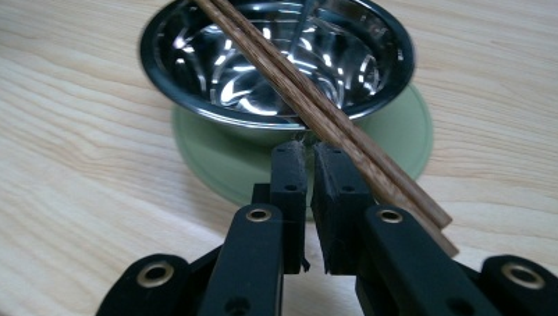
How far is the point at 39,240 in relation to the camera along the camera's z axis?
136 mm

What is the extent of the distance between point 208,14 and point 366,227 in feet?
0.500

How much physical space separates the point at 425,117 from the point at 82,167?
20.0 centimetres

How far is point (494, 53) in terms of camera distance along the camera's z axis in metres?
0.242

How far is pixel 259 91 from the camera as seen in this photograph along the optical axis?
176 millimetres

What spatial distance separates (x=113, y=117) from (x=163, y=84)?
0.079 m

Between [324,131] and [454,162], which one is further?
[454,162]

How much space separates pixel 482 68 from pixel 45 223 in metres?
0.296

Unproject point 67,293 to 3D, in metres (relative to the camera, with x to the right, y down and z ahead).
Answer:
(-0.086, 0.055, 0.123)

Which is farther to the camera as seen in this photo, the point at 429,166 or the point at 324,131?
the point at 429,166

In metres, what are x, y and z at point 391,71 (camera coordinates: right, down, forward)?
(0.054, -0.041, 0.144)

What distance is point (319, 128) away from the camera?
0.103 metres

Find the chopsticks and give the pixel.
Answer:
[301, 81]

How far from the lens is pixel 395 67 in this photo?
0.472 ft

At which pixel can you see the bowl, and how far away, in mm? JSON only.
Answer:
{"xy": [217, 68], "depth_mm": 180}

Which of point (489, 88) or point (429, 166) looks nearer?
point (429, 166)

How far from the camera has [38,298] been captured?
121mm

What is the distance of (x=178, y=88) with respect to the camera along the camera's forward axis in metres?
0.125

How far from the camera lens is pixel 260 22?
0.197 metres
